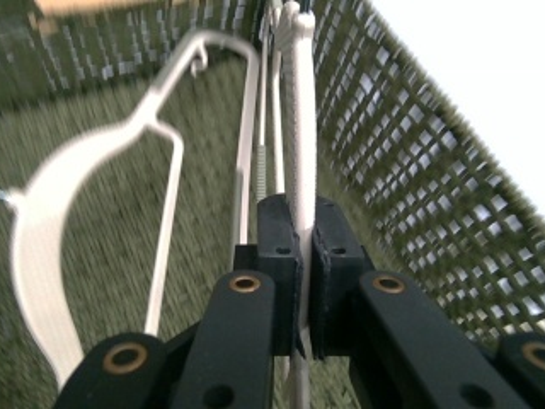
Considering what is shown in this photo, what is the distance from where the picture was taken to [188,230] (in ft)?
0.83

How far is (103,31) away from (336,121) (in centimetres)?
17.8

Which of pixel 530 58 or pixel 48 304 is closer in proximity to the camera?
pixel 48 304

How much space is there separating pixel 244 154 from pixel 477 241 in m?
0.16

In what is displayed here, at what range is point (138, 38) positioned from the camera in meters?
0.27

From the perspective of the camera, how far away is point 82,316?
21.8cm

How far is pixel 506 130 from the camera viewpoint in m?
0.37

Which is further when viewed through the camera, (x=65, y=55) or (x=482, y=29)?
(x=482, y=29)

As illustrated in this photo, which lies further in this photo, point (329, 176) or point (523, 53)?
point (523, 53)

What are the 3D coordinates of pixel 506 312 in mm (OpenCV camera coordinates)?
(129, 60, 208)

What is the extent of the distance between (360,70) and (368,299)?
0.662 ft

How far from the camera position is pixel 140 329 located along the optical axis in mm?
222

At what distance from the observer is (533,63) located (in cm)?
43.2

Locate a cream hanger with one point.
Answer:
[300, 128]

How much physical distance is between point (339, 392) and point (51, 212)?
19.6 cm

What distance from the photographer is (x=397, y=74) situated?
0.21 metres

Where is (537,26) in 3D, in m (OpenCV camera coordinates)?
(0.326, -0.220, 0.466)

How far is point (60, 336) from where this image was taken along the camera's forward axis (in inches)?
5.71
